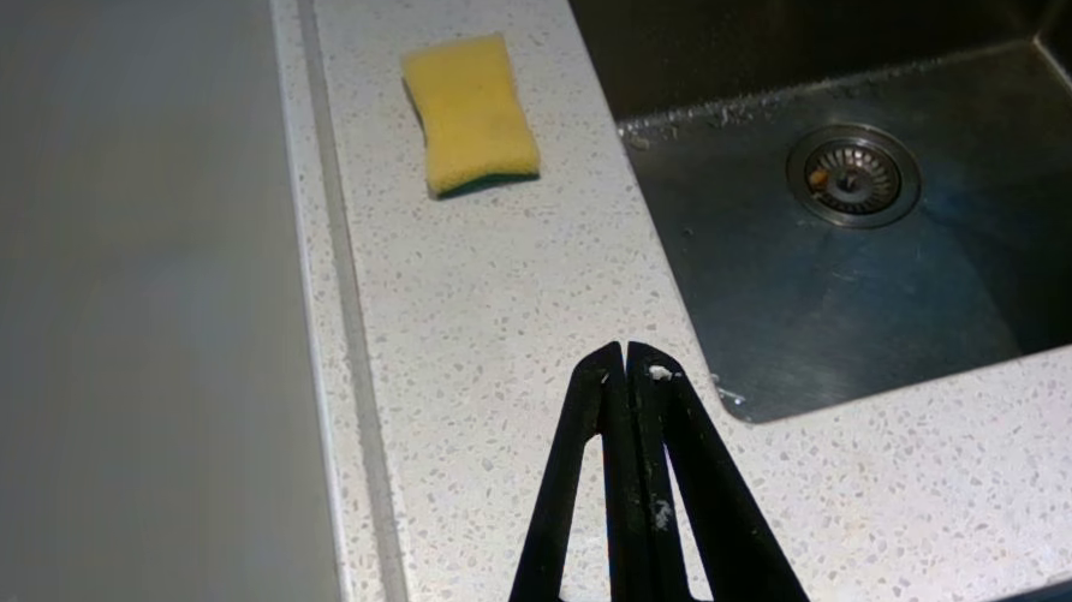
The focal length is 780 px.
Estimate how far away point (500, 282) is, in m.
0.354
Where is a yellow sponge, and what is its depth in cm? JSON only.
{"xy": [458, 75], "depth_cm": 38.3}
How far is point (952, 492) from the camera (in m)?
0.345
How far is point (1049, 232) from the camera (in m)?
0.673
